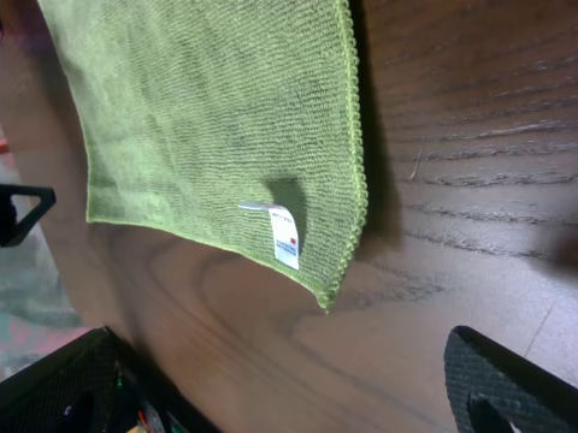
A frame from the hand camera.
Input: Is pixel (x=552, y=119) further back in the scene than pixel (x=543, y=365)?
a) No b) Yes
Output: a)
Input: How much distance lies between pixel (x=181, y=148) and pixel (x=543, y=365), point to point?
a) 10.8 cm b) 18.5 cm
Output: b)
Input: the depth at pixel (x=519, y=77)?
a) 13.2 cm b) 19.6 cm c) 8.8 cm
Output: c)
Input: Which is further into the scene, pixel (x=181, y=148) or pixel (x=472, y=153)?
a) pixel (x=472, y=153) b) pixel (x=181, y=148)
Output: b)
